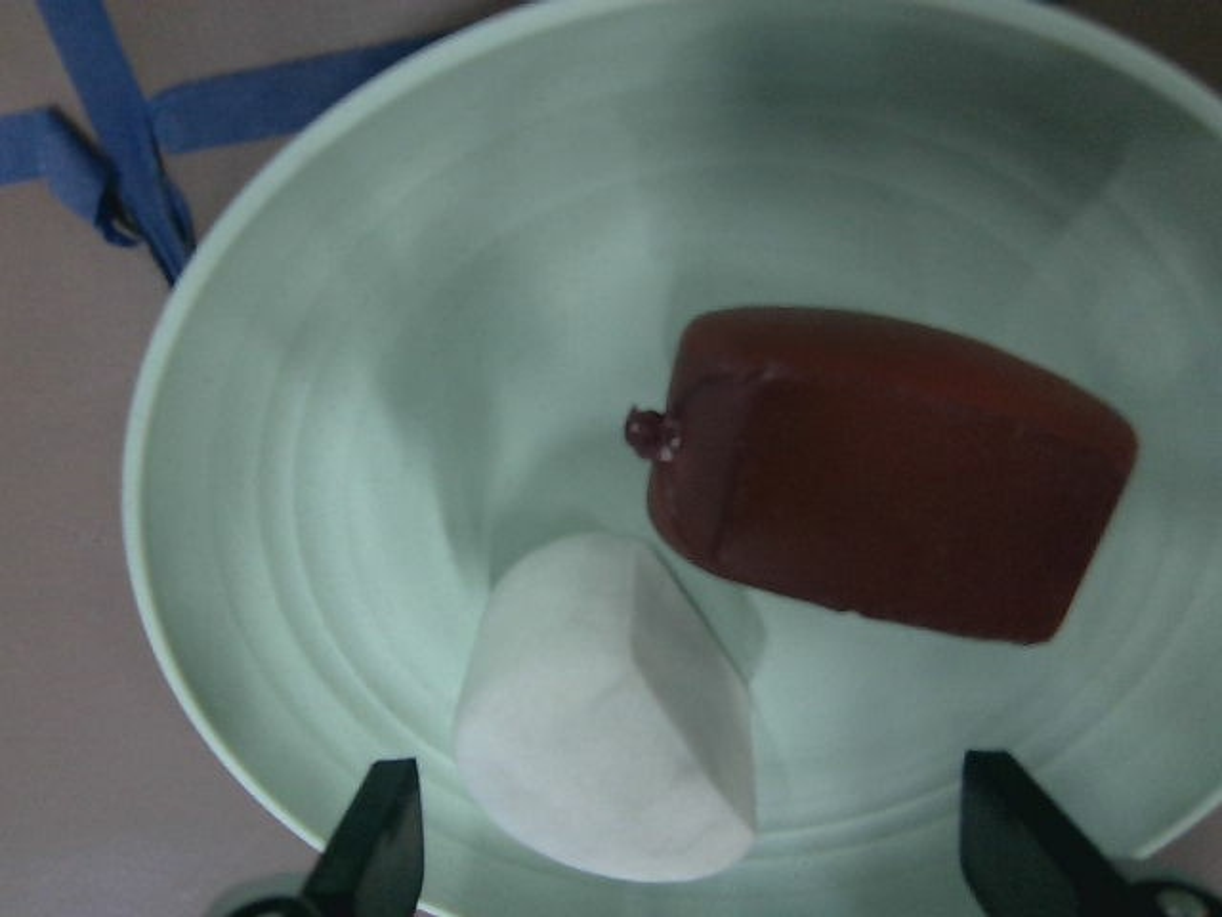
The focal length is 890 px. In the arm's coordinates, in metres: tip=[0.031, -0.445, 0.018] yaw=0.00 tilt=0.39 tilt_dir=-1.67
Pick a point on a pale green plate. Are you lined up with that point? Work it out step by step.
Pale green plate: pixel (409, 342)
Where the gripper would land: (684, 779)
Gap right in the picture ≈ -0.045 m
Gap up in the picture ≈ 0.076 m
Picture right, in the arm's axes = (cos(yaw), sin(yaw)) = (cos(0.00), sin(0.00)) = (1.000, 0.000)
Picture up, in the arm's axes = (-sin(yaw), cos(yaw)) = (0.000, 1.000)
Move = gap right × picture right + gap up × picture up = -0.045 × (1.000, 0.000) + 0.076 × (0.000, 1.000) = (-0.045, 0.076) m
Target = tip + move = (0.031, -0.445) + (-0.045, 0.076) = (-0.014, -0.369) m
Distance to move = √((-0.045)² + 0.076²) = 0.088 m
Lined up (within 0.02 m)? 0.088 ≥ 0.02, so no
